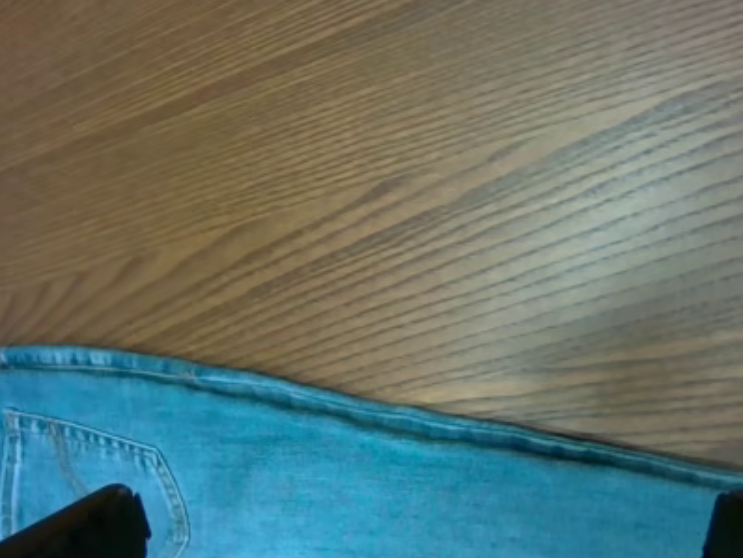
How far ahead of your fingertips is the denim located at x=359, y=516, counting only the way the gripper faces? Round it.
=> 19 centimeters
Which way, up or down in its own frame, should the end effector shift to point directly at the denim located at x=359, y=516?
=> down
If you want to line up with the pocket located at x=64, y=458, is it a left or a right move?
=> left
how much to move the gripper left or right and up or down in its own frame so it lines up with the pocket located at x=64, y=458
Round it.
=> 24 centimeters to the left and 19 centimeters down
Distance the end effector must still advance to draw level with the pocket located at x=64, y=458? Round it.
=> 24 centimeters
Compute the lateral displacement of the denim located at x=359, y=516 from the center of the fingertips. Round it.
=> 4 centimeters to the left
